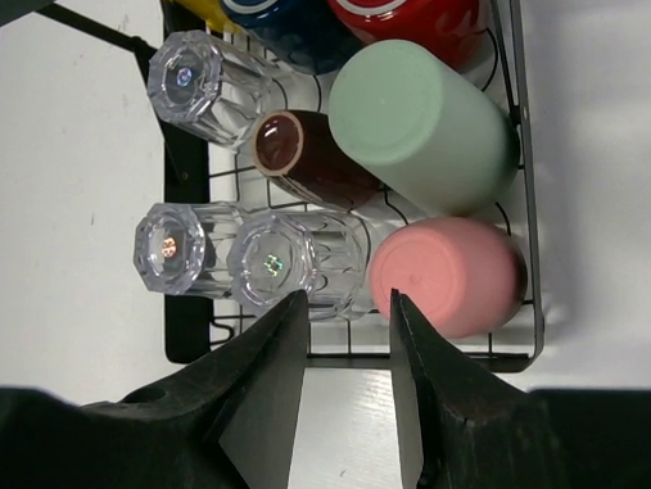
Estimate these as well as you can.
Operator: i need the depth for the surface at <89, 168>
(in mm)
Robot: The surface at <89, 168> sits about 593 millimetres away.
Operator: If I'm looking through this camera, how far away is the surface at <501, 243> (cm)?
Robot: Roughly 27.8 centimetres.
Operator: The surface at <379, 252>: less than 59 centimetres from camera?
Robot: Yes.
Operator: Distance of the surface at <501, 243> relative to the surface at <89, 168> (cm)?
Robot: Approximately 49.1 centimetres.
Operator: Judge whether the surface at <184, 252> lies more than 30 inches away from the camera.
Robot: No.
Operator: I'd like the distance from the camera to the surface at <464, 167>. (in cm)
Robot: About 26.0 centimetres from the camera.
